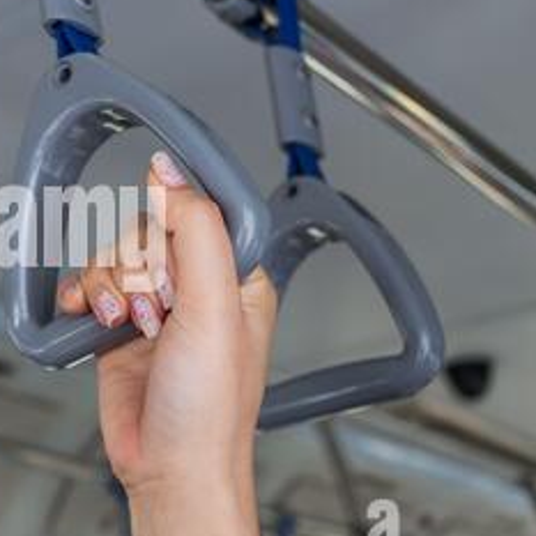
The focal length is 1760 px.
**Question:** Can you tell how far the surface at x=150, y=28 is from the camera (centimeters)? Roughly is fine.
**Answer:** 129 centimetres

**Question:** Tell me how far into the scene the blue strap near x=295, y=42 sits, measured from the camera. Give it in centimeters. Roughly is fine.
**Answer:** 99 centimetres

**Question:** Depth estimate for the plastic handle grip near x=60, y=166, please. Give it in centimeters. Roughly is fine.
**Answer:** 77 centimetres

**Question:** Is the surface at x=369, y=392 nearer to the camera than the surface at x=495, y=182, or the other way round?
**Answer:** The surface at x=369, y=392

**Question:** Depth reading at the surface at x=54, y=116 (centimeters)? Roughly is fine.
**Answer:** 76 centimetres

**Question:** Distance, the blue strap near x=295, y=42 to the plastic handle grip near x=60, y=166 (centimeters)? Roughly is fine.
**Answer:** 27 centimetres

